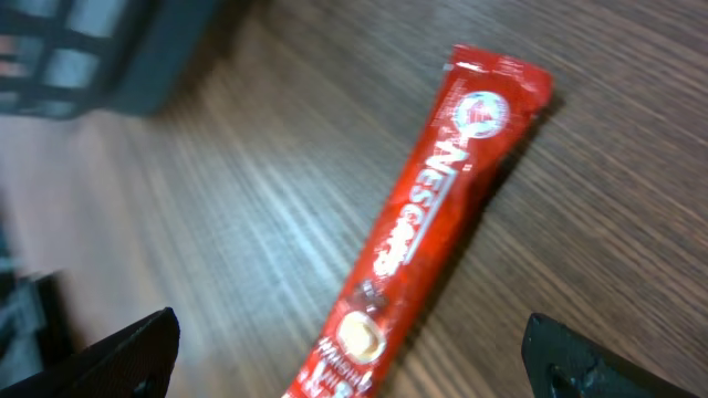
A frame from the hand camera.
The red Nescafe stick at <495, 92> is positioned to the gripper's right.
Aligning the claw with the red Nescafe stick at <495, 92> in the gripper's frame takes 43 millimetres right and 55 millimetres up.
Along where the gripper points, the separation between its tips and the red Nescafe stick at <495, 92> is 39 millimetres.
